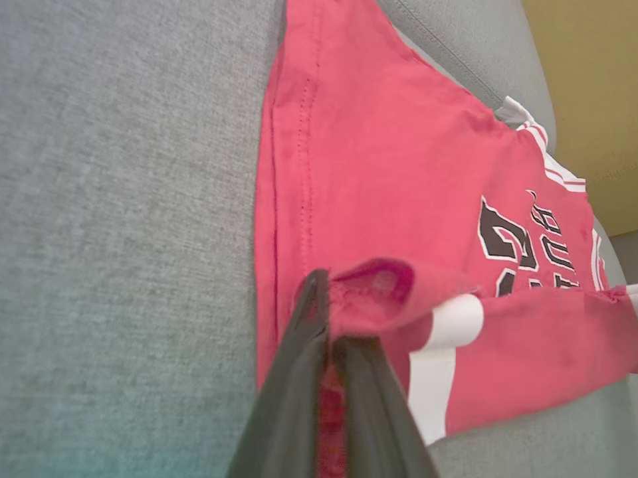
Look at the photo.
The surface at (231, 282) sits 0.102 m from the camera.
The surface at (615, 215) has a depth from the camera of 0.700 m.
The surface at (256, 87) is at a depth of 0.135 m.
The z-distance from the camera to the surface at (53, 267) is 0.078 m.
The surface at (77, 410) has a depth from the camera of 0.072 m.
